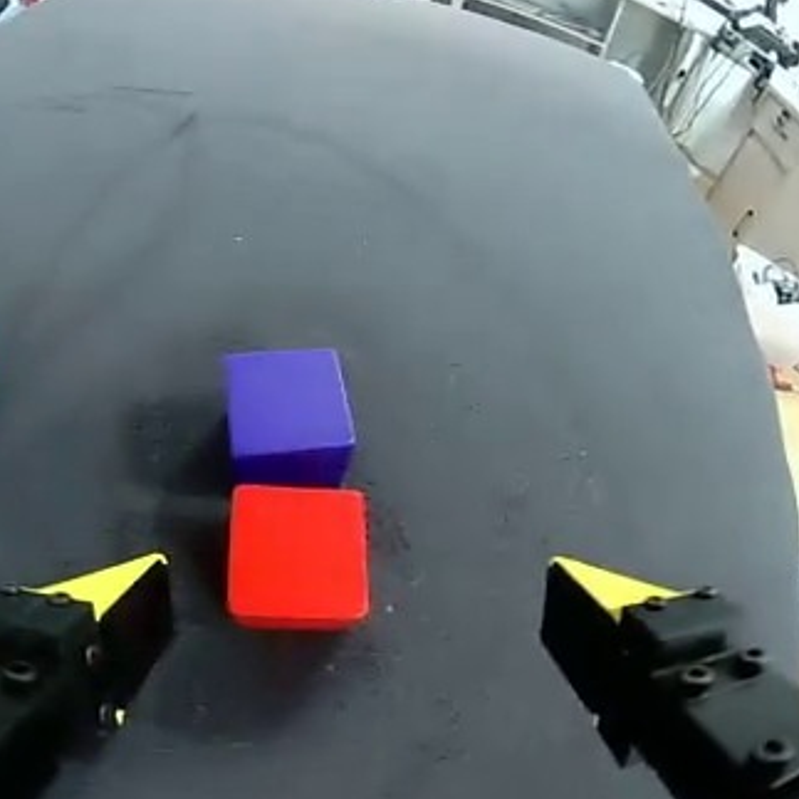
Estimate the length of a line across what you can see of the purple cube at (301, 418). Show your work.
Real size ~ 3.2 cm
Edge pixels: (226, 418), (352, 418)
Apparent size = 352 - 226 = 126 px
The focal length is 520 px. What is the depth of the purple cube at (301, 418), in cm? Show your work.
Depth = focal length * real size / apparent size = 520 * 3.2 / 126 = 13.2 cm
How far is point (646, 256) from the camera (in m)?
0.253
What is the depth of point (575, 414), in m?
0.182
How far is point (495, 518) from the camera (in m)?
0.154
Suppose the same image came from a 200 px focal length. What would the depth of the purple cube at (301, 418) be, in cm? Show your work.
Depth = focal length * real size / apparent size = 200 * 3.2 / 126 = 5.1 cm
